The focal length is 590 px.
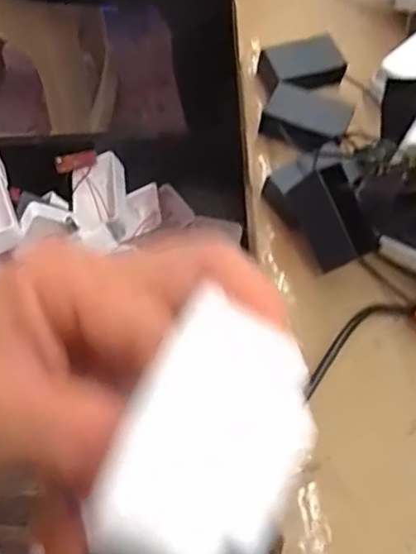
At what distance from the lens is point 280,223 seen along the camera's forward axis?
0.341 meters

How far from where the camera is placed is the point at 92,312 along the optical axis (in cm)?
15.5

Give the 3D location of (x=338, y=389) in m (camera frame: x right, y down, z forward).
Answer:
(0.063, 0.055, 0.295)

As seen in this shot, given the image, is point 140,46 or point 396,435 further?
point 140,46

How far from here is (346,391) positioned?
295 millimetres

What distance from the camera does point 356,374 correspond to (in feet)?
0.980

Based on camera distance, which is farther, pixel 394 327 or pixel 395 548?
pixel 394 327

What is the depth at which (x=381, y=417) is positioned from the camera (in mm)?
292

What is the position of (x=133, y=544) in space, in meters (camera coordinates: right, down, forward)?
(-0.014, 0.049, 0.105)

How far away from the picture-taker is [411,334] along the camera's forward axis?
0.313 m

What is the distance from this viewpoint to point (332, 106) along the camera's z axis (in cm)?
38.4

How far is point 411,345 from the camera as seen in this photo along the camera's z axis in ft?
1.018

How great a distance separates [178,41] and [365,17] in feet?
1.735

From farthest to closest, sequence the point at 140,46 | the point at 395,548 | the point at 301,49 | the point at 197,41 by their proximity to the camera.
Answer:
the point at 140,46 → the point at 197,41 → the point at 301,49 → the point at 395,548

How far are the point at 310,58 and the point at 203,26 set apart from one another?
1.832ft

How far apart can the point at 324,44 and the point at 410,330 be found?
192mm

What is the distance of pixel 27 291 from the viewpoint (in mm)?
160

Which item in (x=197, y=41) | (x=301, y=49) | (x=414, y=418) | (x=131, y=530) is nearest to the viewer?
(x=131, y=530)

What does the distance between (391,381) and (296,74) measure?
0.195 meters

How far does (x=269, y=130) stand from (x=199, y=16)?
0.590 metres

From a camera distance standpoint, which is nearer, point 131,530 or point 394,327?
point 131,530

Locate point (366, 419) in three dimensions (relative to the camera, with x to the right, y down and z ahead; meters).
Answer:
(0.076, 0.069, 0.291)
